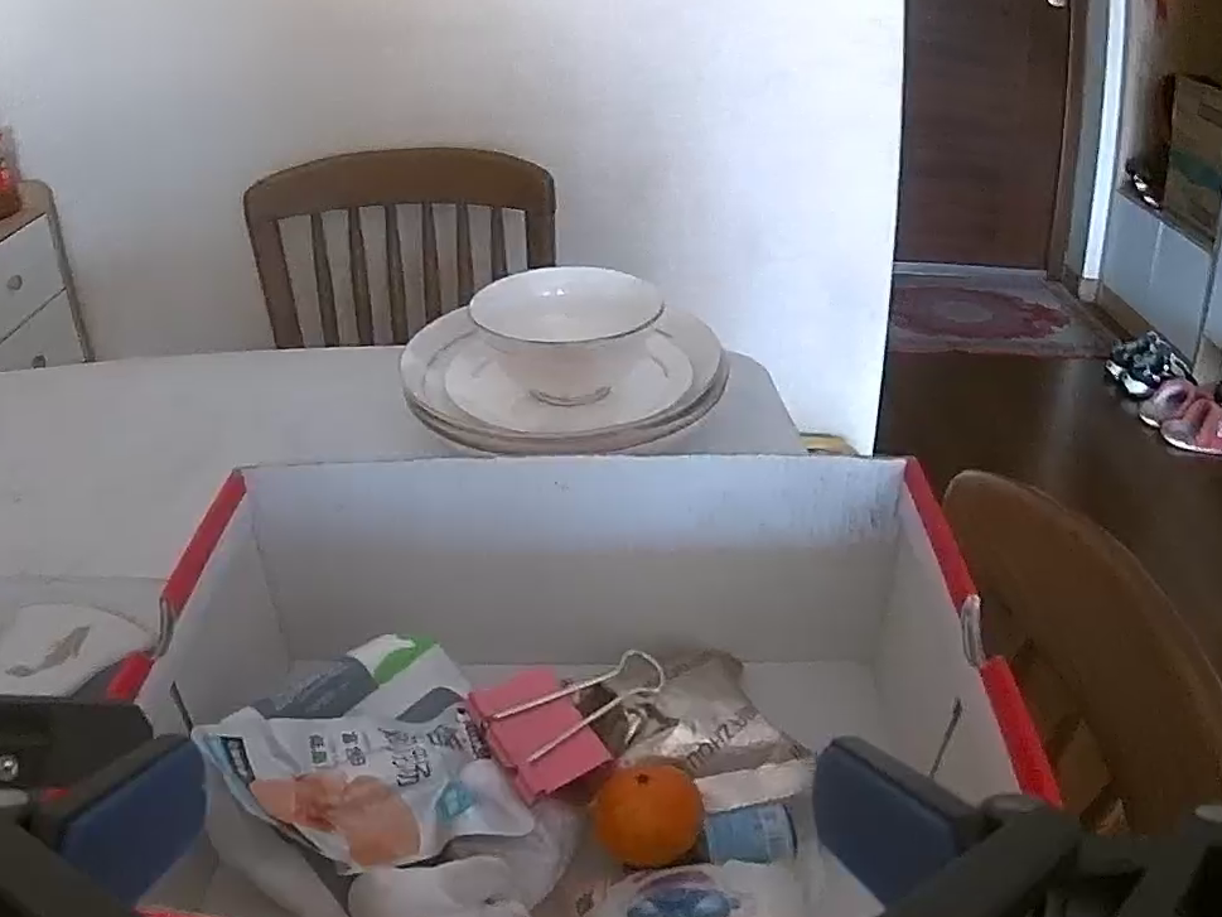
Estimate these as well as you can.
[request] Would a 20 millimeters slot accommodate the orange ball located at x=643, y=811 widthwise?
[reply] No.
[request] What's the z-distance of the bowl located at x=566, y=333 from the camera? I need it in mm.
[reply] 553 millimeters.
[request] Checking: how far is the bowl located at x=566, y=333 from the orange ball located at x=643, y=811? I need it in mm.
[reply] 333 millimeters.
